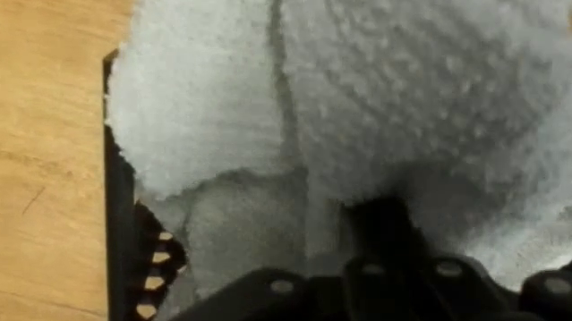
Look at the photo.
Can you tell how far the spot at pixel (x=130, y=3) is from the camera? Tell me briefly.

Seen from the camera, the spot at pixel (x=130, y=3) lies at a depth of 282 mm.

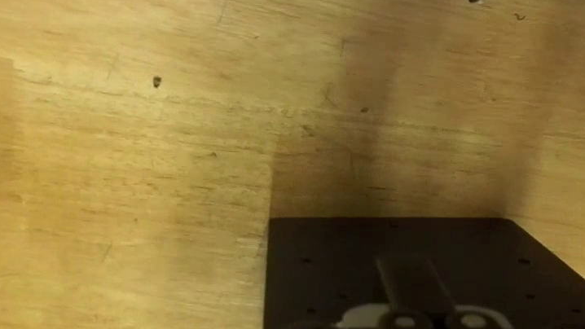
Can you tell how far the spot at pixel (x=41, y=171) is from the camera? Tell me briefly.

Seen from the camera, the spot at pixel (x=41, y=171) lies at a depth of 325 mm.

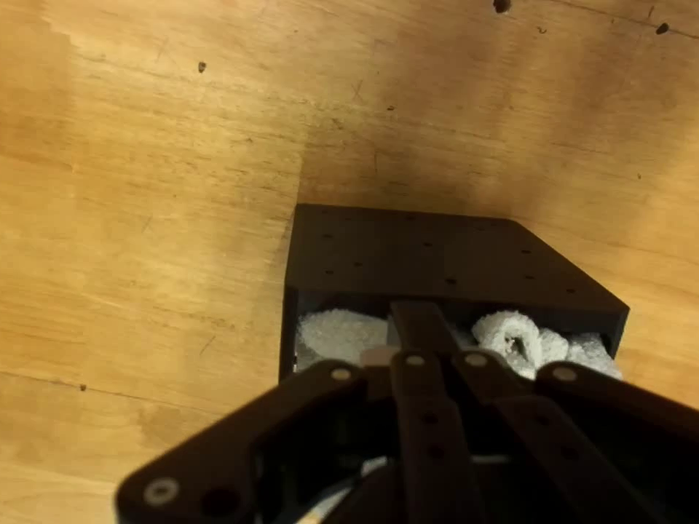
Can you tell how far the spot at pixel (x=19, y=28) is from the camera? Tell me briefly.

Seen from the camera, the spot at pixel (x=19, y=28) lies at a depth of 284 mm.

